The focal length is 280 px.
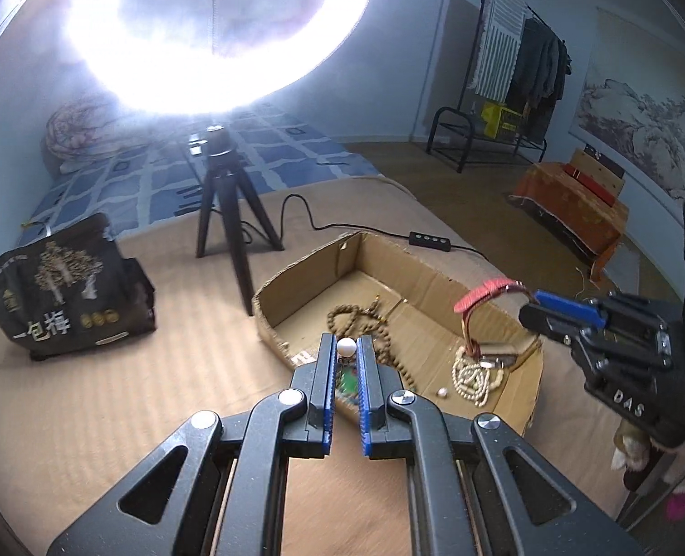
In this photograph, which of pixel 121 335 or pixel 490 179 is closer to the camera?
pixel 121 335

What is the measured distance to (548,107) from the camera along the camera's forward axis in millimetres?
1457

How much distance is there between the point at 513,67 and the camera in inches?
50.32

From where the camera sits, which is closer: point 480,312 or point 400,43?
point 480,312

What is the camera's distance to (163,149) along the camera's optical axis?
662 mm

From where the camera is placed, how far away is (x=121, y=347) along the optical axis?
0.770 ft

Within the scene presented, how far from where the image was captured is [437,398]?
0.244 m

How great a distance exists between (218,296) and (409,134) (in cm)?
201.4

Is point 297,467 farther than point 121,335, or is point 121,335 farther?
point 121,335

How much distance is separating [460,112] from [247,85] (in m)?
1.695

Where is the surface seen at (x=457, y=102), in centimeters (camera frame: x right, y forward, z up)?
(93.8, 181.8, 143.4)

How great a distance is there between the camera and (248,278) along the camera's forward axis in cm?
29.4

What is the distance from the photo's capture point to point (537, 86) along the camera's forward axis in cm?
128.6

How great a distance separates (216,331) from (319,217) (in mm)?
249

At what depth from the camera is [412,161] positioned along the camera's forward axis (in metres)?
1.594

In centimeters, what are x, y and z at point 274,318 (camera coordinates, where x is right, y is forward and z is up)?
(-6.9, 27.7, -4.1)

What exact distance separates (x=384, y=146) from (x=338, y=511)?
192.8 cm

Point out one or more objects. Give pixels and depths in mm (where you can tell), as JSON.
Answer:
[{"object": "white pearl pin", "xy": [346, 347]}, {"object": "loose pearl", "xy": [442, 393], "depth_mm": 248}, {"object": "cardboard box", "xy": [298, 276], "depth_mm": 282}]
